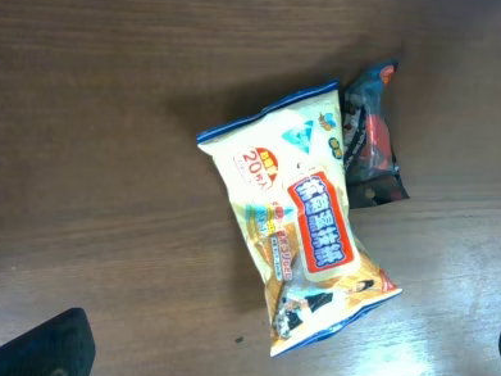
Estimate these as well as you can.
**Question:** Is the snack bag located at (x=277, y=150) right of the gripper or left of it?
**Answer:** Easy: left.

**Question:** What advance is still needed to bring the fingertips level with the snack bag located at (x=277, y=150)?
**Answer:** The snack bag located at (x=277, y=150): 26 centimeters.

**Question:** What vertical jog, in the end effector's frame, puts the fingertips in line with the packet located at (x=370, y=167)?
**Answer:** The up/down move of the end effector in its own frame that lines it up with the packet located at (x=370, y=167) is 8 centimeters down.

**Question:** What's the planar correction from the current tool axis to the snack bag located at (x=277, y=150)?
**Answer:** The gripper should go 2 centimeters to the left and 6 centimeters down.

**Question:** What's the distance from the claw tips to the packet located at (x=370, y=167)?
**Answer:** It's 30 centimeters.

